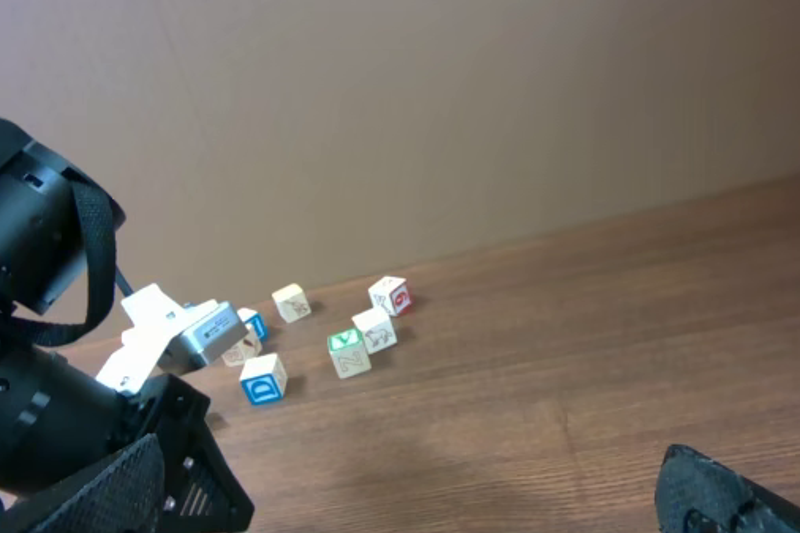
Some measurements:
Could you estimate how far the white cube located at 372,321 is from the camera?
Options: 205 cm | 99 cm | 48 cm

48 cm

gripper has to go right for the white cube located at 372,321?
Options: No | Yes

No

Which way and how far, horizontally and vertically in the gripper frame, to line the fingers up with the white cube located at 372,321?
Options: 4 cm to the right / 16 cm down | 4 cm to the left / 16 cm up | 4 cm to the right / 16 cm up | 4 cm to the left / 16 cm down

4 cm to the left / 16 cm down

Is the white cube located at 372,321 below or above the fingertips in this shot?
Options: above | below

above

